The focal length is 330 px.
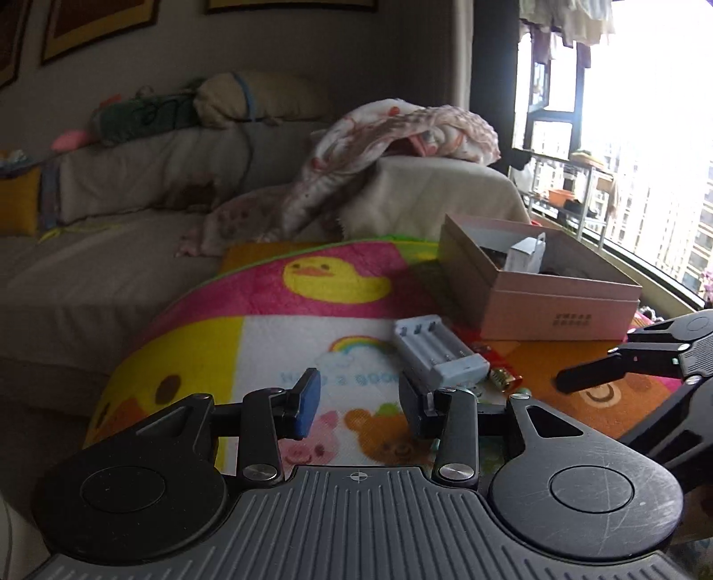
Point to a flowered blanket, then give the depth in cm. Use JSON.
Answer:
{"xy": [392, 134], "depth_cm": 49.0}

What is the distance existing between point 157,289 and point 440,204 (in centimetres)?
50.5

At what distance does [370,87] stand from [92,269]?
106.2 centimetres

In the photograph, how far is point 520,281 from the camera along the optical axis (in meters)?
0.258

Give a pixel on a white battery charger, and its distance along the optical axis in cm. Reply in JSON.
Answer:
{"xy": [435, 353], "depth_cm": 25.2}

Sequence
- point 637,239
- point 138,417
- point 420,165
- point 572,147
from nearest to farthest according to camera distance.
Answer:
point 138,417, point 420,165, point 637,239, point 572,147

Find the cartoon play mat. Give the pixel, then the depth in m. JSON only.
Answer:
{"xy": [268, 339], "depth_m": 0.257}

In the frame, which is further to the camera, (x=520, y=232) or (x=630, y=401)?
(x=520, y=232)

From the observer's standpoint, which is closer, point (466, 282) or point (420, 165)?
point (466, 282)

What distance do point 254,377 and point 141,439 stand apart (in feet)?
0.519

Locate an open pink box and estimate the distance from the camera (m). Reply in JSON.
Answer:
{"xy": [535, 285], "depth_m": 0.259}

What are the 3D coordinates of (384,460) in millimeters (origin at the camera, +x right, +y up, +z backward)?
(15, -92, -170)

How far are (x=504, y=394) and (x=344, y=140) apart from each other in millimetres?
492

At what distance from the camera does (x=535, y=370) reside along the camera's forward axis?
24.7 centimetres

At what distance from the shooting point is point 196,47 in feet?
2.949

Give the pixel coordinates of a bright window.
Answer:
[646,156]

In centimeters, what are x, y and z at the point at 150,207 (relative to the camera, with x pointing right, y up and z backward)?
(-68.4, 28.9, -92.6)

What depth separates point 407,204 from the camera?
50.9cm

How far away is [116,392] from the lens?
0.678 ft

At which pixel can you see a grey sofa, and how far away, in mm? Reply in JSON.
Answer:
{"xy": [134, 187], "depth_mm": 911}

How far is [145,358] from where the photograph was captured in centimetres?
24.0

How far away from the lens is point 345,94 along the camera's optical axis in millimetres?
1052

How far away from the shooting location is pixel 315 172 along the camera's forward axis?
0.530m
